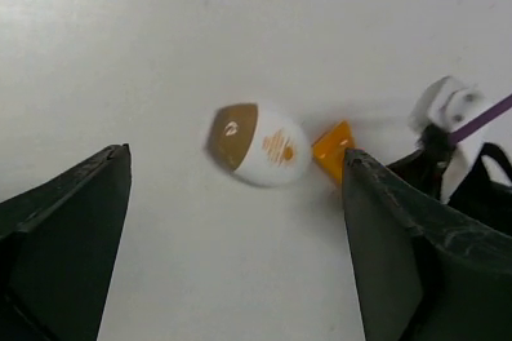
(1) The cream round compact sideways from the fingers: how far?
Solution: Right 1.4 cm.
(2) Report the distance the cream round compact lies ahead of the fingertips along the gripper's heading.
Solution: 14.5 cm.
